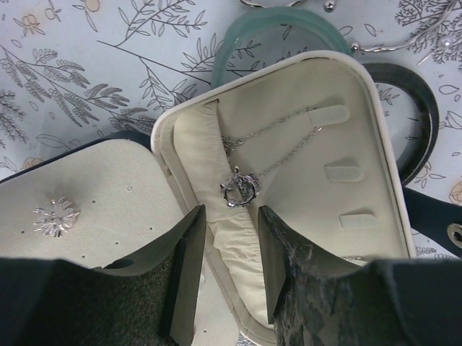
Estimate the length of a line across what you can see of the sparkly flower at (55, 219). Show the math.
Actual span ~ 1.7 cm
Edges: (46, 203), (63, 232)
Span in the image = sqrt((63 - 46)**2 + (232 - 203)**2) = 34 px
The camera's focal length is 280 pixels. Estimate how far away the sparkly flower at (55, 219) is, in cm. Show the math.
Distance = focal length * actual span / span in the image = 280 * 1.7 / 34 = 14.0 cm
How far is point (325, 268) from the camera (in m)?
0.069
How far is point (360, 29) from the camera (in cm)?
13.6
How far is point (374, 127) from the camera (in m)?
0.109
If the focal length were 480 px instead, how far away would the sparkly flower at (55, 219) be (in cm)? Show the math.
Distance = focal length * actual span / span in the image = 480 * 1.7 / 34 = 24.0 cm
